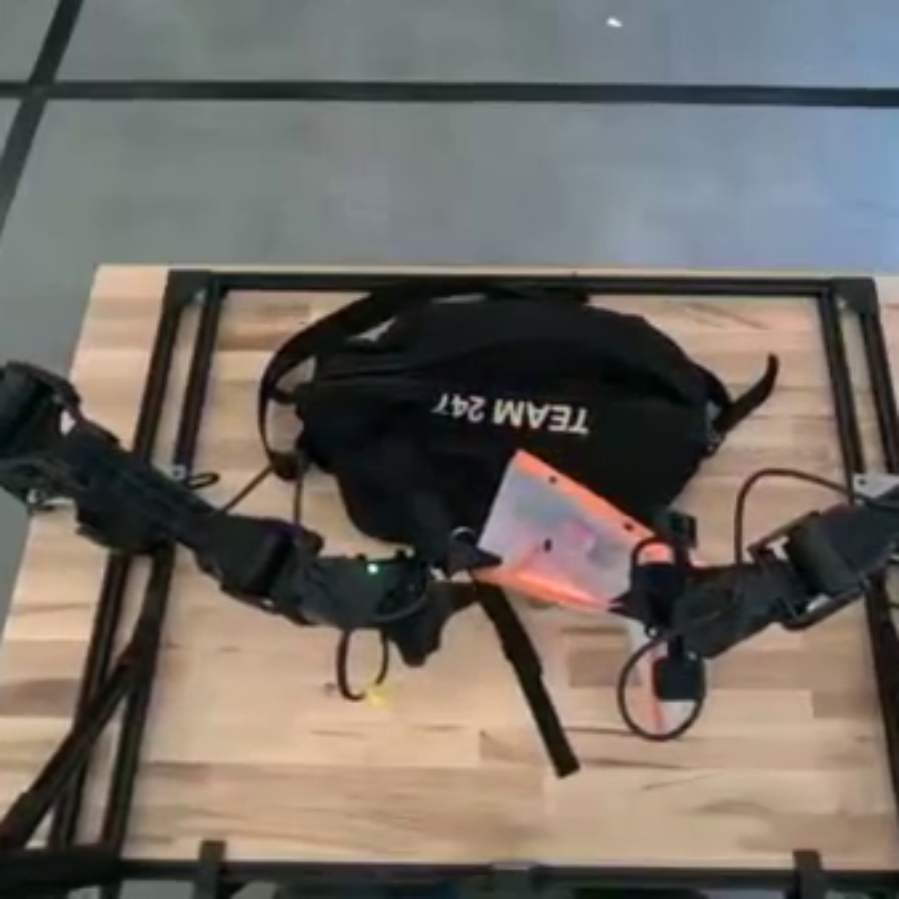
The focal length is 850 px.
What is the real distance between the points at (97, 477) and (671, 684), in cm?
53.5
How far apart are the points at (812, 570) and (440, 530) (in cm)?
33.0
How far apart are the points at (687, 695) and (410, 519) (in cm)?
31.1
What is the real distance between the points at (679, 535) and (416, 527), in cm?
26.2
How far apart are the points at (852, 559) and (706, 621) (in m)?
0.132
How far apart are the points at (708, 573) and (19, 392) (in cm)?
61.7
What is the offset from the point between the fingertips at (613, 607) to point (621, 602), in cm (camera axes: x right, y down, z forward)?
0.6, -0.9, -1.7
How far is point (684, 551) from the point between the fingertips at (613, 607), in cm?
10.5
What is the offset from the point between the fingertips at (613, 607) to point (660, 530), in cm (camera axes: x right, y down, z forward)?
4.2, -8.9, -5.5
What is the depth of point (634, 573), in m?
0.797
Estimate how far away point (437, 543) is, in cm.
79.3
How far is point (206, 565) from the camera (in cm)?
76.5
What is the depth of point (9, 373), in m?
0.687
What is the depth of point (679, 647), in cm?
82.2
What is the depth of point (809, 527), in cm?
72.1
